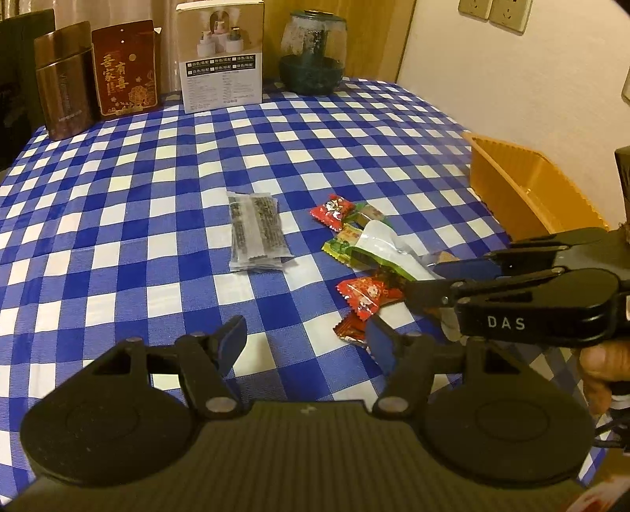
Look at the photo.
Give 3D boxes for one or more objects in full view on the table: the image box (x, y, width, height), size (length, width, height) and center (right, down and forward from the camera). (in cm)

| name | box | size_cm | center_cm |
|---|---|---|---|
| red snack pouch | [337, 277, 48, 44] | [3.2, 2.6, 2.1] | [3.5, 3.0, 21.2] |
| clear plastic snack packet | [227, 192, 66, 79] | [7.5, 4.6, 1.8] | [-4.9, -2.0, 24.2] |
| red candy wrapper | [310, 194, 44, 38] | [3.6, 3.1, 1.8] | [1.8, -4.1, 27.1] |

